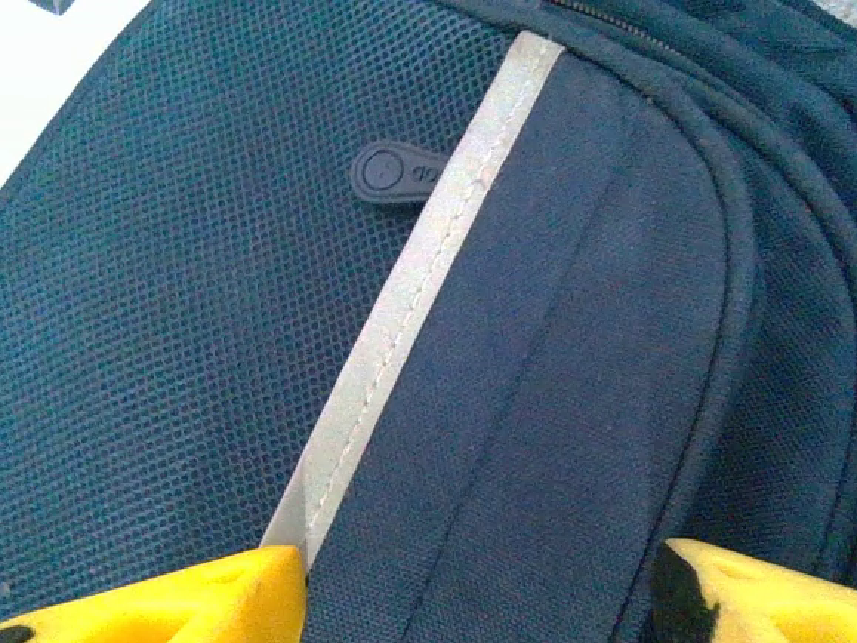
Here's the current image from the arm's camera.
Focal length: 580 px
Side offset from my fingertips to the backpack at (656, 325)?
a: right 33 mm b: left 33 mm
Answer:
a
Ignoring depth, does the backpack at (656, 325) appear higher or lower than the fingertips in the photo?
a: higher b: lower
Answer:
a
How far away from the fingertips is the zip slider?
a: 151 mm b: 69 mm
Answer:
b
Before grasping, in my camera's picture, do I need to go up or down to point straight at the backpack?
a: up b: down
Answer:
a
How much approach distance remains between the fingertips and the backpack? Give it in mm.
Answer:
30 mm.
